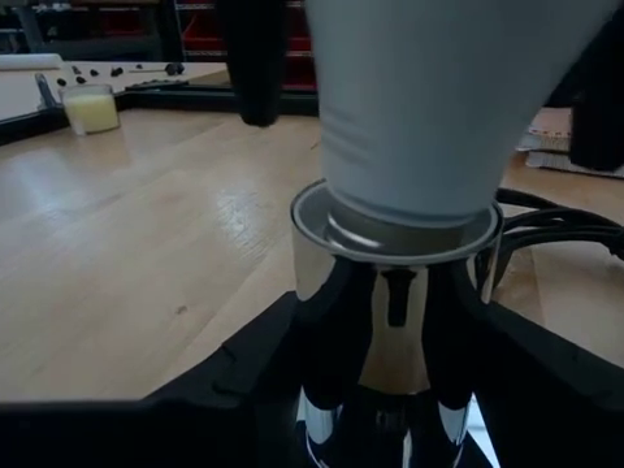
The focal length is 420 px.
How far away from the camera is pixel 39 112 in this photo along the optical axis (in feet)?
1.505

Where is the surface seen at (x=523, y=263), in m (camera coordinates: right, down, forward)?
(0.101, 0.014, 0.193)

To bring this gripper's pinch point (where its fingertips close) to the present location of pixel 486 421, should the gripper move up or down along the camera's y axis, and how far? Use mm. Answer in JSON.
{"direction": "down", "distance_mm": 20}

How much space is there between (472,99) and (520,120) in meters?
0.011

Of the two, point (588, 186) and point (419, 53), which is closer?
point (419, 53)

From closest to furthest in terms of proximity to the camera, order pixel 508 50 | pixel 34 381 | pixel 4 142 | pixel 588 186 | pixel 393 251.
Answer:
pixel 508 50
pixel 393 251
pixel 34 381
pixel 588 186
pixel 4 142

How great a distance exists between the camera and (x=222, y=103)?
0.513 metres

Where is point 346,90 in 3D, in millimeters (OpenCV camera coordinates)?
(5, -21, 62)

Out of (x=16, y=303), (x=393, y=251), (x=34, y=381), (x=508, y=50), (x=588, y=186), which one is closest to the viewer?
(x=508, y=50)

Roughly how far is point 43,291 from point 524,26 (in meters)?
0.210

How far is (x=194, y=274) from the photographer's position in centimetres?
20.0

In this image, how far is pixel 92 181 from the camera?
31.9cm

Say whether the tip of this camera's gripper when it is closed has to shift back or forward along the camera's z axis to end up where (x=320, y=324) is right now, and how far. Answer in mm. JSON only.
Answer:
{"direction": "back", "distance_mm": 26}

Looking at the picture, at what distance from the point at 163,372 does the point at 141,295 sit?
0.051 m

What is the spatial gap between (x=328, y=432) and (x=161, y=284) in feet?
0.410

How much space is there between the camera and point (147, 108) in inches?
21.62

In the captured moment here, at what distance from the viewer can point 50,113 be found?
0.462 m

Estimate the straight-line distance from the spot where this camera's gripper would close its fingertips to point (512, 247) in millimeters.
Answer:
101

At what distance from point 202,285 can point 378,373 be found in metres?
0.123

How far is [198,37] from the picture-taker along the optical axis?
3244 mm

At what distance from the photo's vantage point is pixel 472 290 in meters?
0.078

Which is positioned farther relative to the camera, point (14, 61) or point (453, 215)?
point (14, 61)

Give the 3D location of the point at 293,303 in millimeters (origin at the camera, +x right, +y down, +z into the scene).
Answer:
(-4, 16, 95)

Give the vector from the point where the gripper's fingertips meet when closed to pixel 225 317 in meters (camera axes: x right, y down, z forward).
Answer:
(-0.053, 0.013, 0.063)

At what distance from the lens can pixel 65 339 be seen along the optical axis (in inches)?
6.48

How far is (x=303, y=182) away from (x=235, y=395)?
0.807ft
